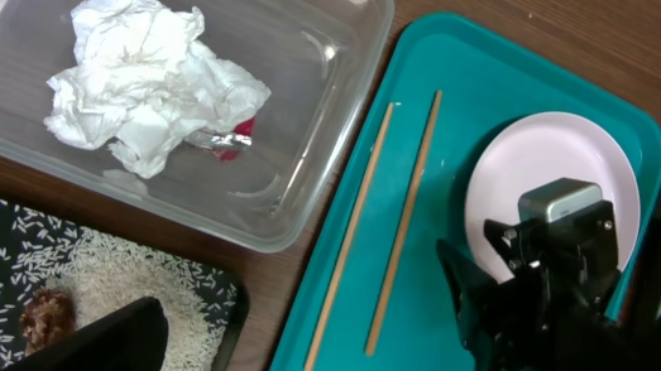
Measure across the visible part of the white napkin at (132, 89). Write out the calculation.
True size ~ 11.5 cm
Edge pixels: (71, 144), (203, 27)
Size in pixels = sqrt((203 - 71)**2 + (144 - 27)**2) = 176 px
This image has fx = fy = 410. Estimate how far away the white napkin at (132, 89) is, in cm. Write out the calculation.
Distance from the camera = focal length * true size / size in pixels = 410 * 11.5 / 176 = 26.8 cm
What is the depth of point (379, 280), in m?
0.361
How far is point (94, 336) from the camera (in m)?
0.072
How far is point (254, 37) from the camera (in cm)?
33.6
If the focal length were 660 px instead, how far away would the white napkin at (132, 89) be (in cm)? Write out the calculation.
Distance from the camera = focal length * true size / size in pixels = 660 * 11.5 / 176 = 43.1 cm
